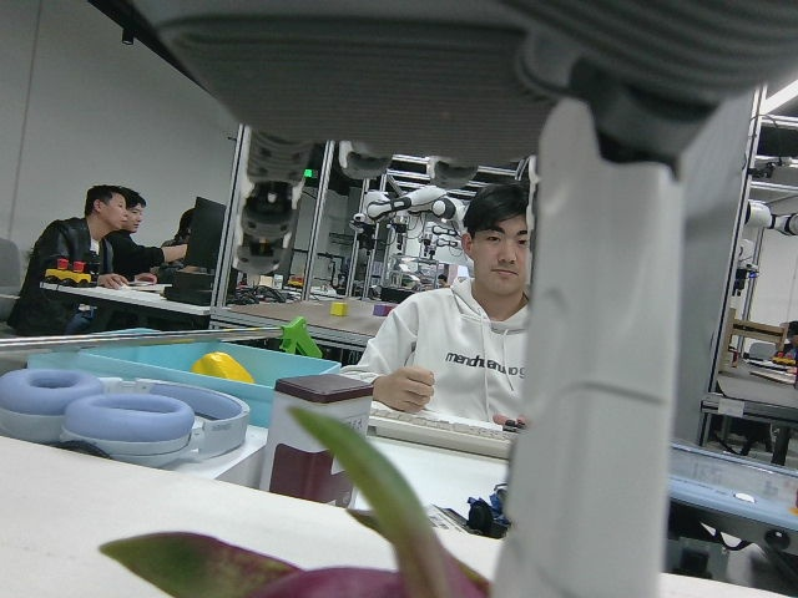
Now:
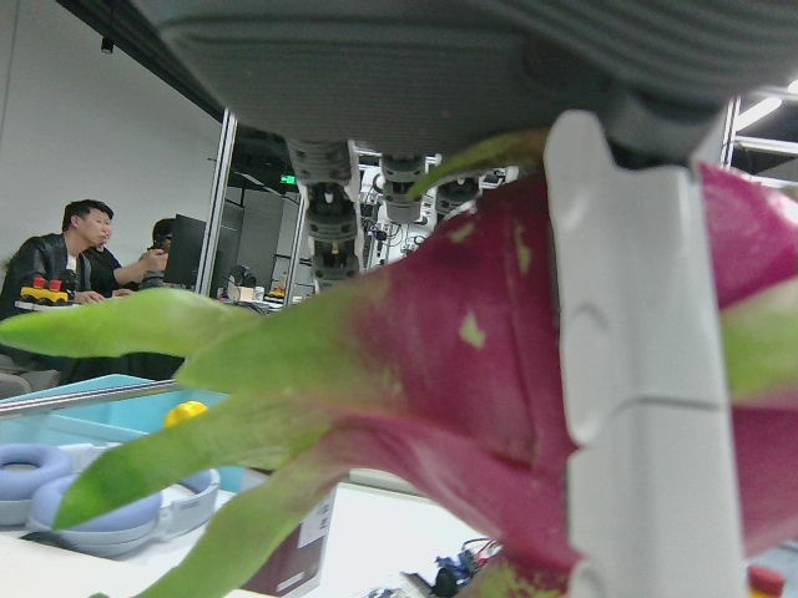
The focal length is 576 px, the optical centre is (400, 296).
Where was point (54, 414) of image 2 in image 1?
[83, 352]
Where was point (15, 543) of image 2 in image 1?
[49, 450]
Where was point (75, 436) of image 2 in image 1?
[104, 373]
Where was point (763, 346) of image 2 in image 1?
out of view
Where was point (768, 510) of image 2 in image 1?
out of view
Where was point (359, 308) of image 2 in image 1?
out of view
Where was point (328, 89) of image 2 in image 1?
on the gripper
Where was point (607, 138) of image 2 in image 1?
moved
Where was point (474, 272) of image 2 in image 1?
out of view
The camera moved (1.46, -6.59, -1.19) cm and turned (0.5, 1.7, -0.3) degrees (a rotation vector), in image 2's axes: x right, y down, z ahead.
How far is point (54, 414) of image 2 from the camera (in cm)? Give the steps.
In image 1: (83, 352)
Lens distortion: small
With the camera's turn undone = (83, 352) rotated by (-0.5, -1.7, 0.3) degrees = (60, 356)
Disparity in y = 356 − 414 = -58 px
Pixels from centre = 356 − 296 = 60 px
Depth = (focal length × move down − pixels from centre × move ahead) ÷ disparity = (576 × (-6.59) − 60 × (-1.19)) ÷ (-58) = (-3795.84 − (-71.4)) ÷ (-58) = -3724.44 ÷ (-58) = 64.2 cm
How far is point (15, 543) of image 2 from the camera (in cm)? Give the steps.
In image 1: (49, 450)
Lens distortion: small
With the camera's turn undone = (49, 450) rotated by (-0.5, -1.7, 0.3) degrees = (23, 456)
Disparity in y = 456 − 543 = -87 px
Pixels from centre = 456 − 296 = 160 px
Depth = (focal length × move down − pixels from centre × move ahead) ÷ disparity = (576 × (-6.59) − 160 × (-1.19)) ÷ (-87) = (-3795.84 − (-190.4)) ÷ (-87) = -3605.44 ÷ (-87) = 41.4 cm
